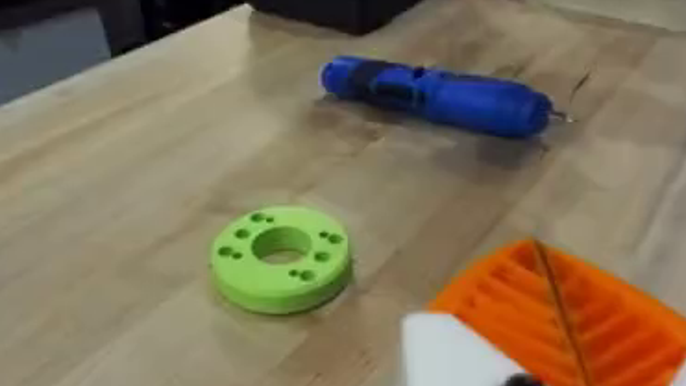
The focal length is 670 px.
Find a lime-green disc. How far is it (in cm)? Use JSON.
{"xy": [280, 253], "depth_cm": 44.8}
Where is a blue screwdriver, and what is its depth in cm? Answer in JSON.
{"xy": [481, 104], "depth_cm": 55.4}
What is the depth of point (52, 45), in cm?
148.2
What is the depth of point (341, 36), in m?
0.749
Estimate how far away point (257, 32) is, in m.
0.756
